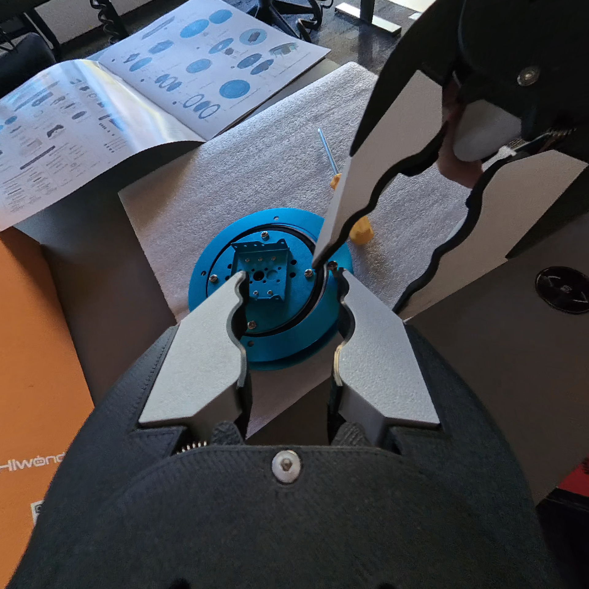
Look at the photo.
Q1. What's the depth to pixel (x=219, y=290)? (Unit: cm)
A1. 11.3cm

Q2. What's the depth to the open manual at (x=133, y=82)? (Unit: cm)
A2. 34.2cm

Q3. What's the depth to the table at (x=95, y=286)? (Unit: cm)
A3. 22.2cm

Q4. What's the depth to pixel (x=448, y=160)? (Unit: cm)
A4. 14.6cm

Q5. What's the depth to pixel (x=491, y=27)? (Unit: cm)
A5. 9.0cm

Q6. What's the depth to pixel (x=569, y=146)? (Unit: cm)
A6. 9.3cm

Q7. Looking at this photo, what's the depth of pixel (x=332, y=491)? (Unit: cm)
A7. 4.7cm

